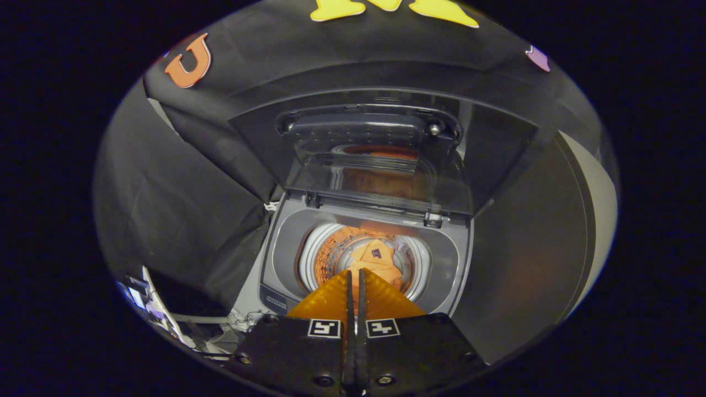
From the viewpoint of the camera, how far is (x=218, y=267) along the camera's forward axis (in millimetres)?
868

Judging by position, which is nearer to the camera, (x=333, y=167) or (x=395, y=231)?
(x=333, y=167)

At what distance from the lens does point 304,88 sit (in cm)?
37.7

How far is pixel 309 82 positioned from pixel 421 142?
40.8 centimetres

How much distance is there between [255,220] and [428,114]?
1163 mm

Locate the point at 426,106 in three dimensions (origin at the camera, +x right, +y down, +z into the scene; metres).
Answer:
(0.058, -0.092, 0.123)

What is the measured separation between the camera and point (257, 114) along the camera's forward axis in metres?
0.162

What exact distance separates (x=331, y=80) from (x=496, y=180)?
1.460ft

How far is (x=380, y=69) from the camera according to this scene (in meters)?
0.304

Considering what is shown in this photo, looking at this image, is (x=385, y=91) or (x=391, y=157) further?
(x=391, y=157)

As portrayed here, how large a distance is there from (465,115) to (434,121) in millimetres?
30

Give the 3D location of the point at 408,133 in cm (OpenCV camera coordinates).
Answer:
(4.7, -7.1, 14.9)

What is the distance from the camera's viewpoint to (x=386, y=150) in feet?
0.587

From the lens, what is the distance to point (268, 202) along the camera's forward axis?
100.4 cm

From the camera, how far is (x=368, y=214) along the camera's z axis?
0.298 meters

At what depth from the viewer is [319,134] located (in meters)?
0.177

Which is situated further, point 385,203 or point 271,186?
point 271,186
